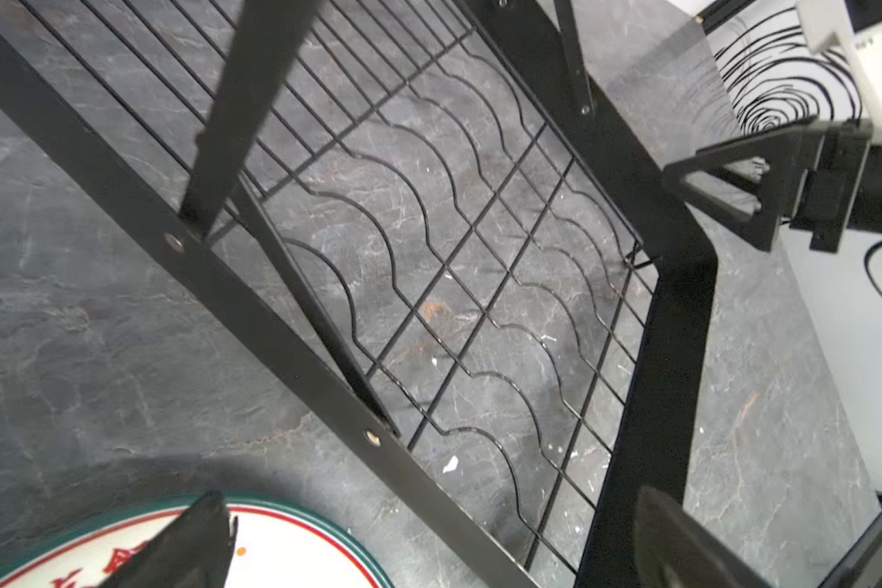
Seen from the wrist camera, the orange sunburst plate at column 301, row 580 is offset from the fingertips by 2.1 inches to the left.
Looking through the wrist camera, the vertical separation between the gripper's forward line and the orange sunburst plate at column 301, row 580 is 3.9 inches down.
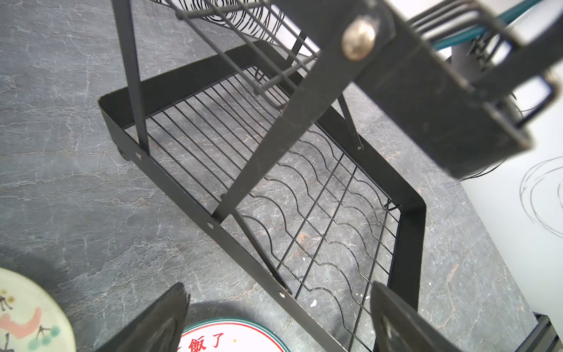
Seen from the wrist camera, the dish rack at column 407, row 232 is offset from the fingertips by 8.8 inches to the right.
